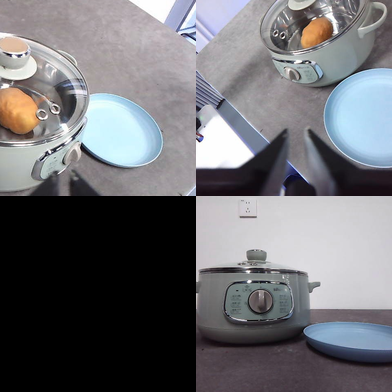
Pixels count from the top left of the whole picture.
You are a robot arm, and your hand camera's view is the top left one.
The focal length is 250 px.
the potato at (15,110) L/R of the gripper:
left
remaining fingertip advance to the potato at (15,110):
24.9 centimeters
